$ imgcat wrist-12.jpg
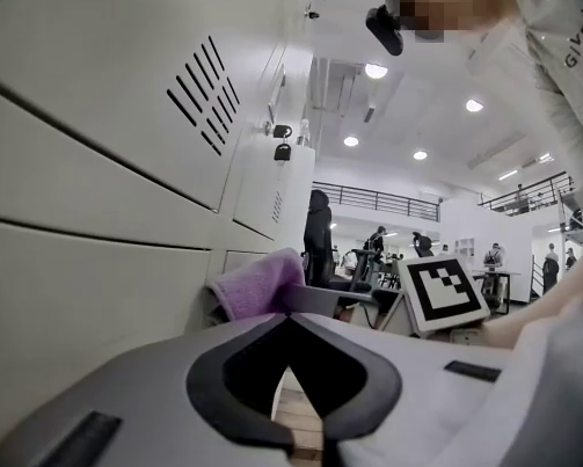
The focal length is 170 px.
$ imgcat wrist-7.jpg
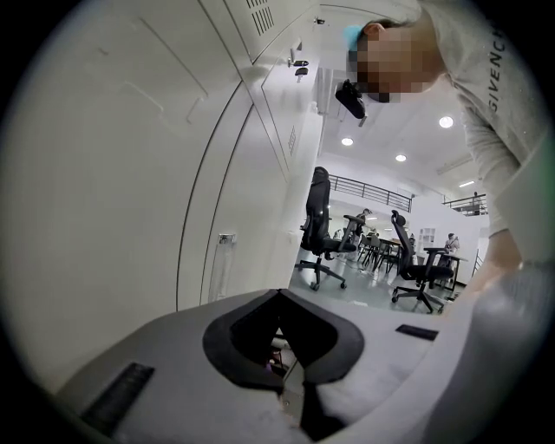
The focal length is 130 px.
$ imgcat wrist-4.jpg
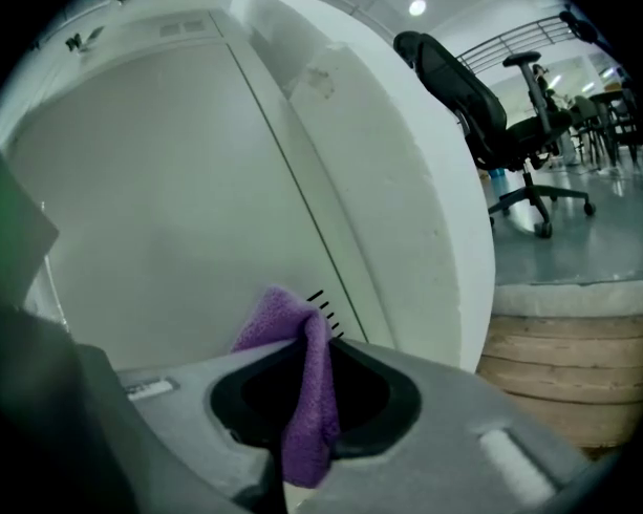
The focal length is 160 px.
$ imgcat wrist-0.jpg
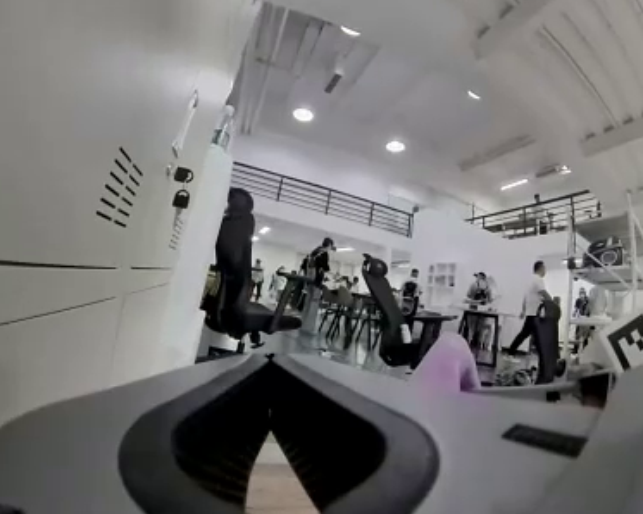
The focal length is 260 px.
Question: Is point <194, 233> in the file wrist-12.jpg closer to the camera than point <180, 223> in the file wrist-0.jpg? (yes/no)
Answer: Yes

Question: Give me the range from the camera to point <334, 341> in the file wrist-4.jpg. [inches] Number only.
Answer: 3.8

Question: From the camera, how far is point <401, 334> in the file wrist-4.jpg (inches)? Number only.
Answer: 6.1

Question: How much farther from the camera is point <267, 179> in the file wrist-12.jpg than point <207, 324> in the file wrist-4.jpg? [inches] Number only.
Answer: 7.6

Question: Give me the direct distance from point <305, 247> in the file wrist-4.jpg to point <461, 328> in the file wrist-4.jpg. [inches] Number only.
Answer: 6.2

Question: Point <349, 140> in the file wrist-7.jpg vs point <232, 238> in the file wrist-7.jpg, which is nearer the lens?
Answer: point <232, 238> in the file wrist-7.jpg

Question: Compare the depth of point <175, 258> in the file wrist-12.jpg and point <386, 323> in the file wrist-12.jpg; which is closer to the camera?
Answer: point <175, 258> in the file wrist-12.jpg

